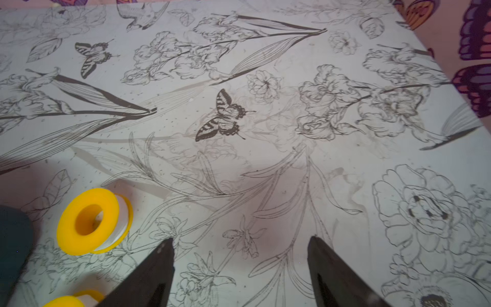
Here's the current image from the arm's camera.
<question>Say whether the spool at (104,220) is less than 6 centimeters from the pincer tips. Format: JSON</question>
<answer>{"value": false}</answer>
